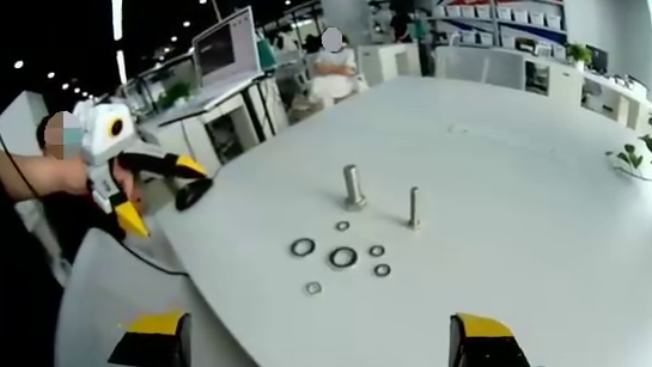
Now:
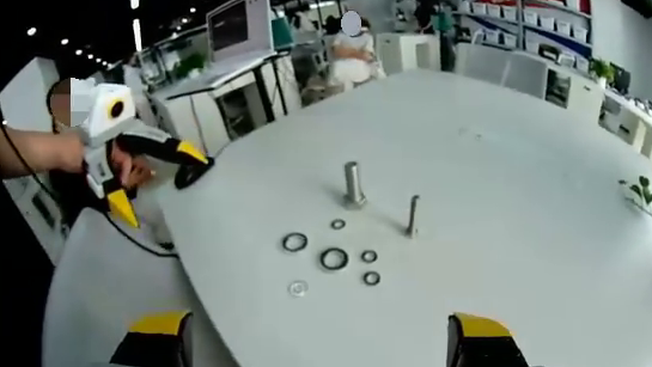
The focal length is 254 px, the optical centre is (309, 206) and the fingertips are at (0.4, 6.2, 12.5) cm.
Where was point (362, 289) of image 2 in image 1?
[373, 282]
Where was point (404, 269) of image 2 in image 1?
[412, 259]
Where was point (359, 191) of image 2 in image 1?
[359, 193]
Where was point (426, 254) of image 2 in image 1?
[431, 243]
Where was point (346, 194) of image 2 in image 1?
[347, 197]
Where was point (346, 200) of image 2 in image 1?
[347, 203]
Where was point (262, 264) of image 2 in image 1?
[273, 271]
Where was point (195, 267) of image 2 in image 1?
[206, 281]
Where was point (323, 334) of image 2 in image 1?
[342, 328]
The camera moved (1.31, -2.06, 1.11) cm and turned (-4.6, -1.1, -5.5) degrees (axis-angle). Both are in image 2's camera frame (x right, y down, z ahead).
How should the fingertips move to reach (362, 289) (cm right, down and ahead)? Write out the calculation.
Same point in image 1: (373, 282)
Lens distortion: small
Without the rotation = (373, 282) rotated by (4.6, 1.1, 5.5) degrees = (370, 266)
Disparity in y = 266 - 289 = -23 px
Pixels from centre = 266 - 206 = 60 px
Depth = (focal length × move down - pixels from centre × move ahead) / disparity = (254 × (-2.06) - 60 × 1.11) / (-23) = (-523.24 - 66.6) / (-23) = -589.84 / (-23) = 25.6 cm
Right of the camera ≈ 5.6 cm
Down from the camera ≈ 8.9 cm
Offset = (right, down, depth) - fingertips = (5.6, 8.9, 25.6) - (0.4, 6.2, 12.5) = (5.2, 2.7, 13.1) cm
Would the fingertips close on that exact spot? no
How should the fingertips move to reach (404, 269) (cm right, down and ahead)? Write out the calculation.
Same point in image 1: (412, 259)
Lens distortion: small
Without the rotation = (412, 259) rotated by (4.6, 1.1, 5.5) degrees = (412, 248)
Disparity in y = 248 - 269 = -21 px
Pixels from centre = 248 - 206 = 42 px
Depth = (focal length × move down - pixels from centre × move ahead) / disparity = (254 × (-2.06) - 42 × 1.11) / (-21) = (-523.24 - 46.62) / (-21) = -569.86 / (-21) = 27.1 cm
Right of the camera ≈ 11.0 cm
Down from the camera ≈ 7.3 cm
Offset = (right, down, depth) - fingertips = (11.0, 7.3, 27.1) - (0.4, 6.2, 12.5) = (10.6, 1.1, 14.6) cm
Would the fingertips close on that exact spot? no
